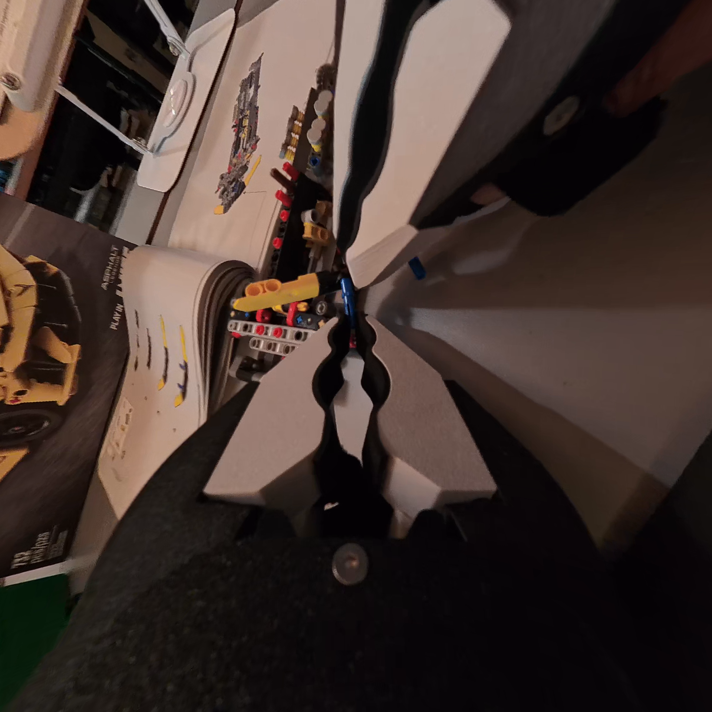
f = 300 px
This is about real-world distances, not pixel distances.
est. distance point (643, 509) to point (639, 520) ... 4 millimeters
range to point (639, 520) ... 92 millimeters
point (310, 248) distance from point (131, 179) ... 3588 millimeters
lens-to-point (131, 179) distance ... 2722 millimeters
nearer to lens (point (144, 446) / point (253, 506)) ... point (253, 506)
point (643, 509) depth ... 92 millimeters
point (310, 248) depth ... 188 millimeters
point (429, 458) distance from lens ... 72 millimeters
